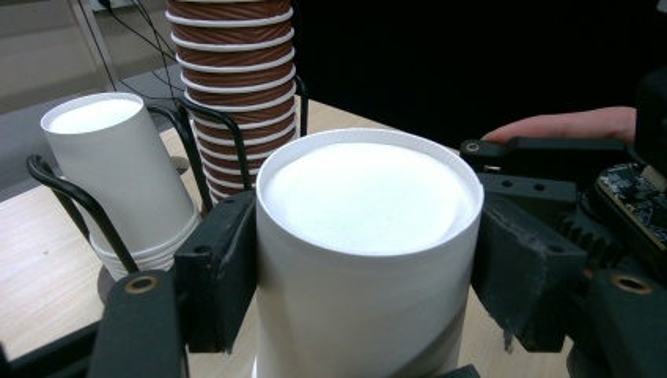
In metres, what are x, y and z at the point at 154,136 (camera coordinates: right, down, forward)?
(-0.114, -0.034, 0.216)

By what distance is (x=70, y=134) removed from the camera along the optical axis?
0.593ft

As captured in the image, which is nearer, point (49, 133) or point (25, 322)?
point (49, 133)

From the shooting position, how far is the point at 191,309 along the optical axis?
70 millimetres

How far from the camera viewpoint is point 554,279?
6.7 cm

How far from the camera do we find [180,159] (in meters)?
0.411

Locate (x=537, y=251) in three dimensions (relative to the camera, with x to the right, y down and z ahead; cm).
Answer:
(4.1, 1.2, 6.9)

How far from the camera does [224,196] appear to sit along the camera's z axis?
0.297m

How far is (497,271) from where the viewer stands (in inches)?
3.24

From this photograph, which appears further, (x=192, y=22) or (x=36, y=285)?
(x=36, y=285)

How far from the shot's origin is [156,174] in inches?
8.60

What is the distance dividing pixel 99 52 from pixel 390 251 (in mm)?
1627

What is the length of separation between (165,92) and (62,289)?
1.526 m

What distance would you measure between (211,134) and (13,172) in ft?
5.649

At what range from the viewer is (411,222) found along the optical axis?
0.262 feet

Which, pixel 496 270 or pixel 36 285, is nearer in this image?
pixel 496 270

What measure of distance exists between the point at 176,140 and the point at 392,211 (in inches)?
17.16

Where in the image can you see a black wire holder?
(54, 185)
